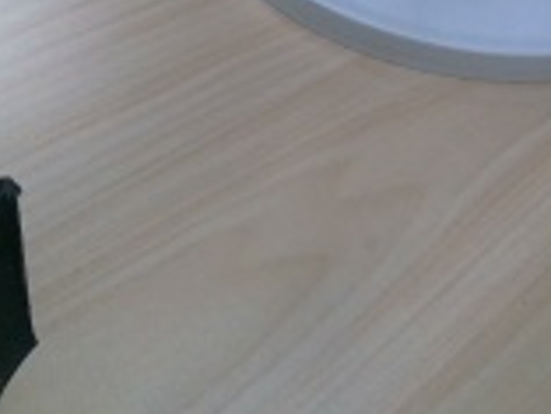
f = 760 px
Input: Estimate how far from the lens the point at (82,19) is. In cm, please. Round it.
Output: 27 centimeters
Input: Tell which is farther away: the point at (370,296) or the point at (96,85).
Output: the point at (96,85)
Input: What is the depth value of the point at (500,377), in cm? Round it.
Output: 19 centimeters
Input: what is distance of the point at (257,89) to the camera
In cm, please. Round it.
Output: 25 centimeters
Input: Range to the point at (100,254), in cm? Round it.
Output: 21 centimeters
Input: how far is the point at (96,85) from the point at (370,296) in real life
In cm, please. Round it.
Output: 11 centimeters
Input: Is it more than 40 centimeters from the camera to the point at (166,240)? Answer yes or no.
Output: no
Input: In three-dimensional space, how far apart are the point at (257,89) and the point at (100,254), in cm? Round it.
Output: 8 centimeters
